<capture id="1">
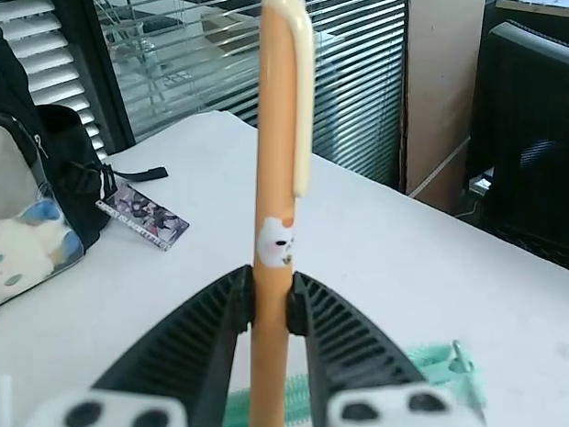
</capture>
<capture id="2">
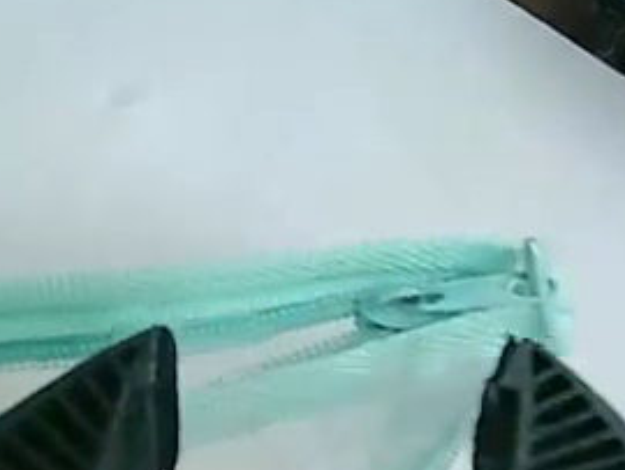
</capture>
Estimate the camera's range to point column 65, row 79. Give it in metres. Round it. 0.46
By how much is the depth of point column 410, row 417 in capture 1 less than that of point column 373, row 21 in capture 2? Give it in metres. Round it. 0.45
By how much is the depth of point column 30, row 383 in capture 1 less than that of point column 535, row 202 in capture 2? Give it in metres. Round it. 0.10
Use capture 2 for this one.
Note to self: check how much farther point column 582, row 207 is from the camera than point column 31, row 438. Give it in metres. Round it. 0.36
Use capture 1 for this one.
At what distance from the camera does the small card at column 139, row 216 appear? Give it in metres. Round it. 0.48
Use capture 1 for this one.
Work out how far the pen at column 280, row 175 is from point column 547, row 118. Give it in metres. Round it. 0.46
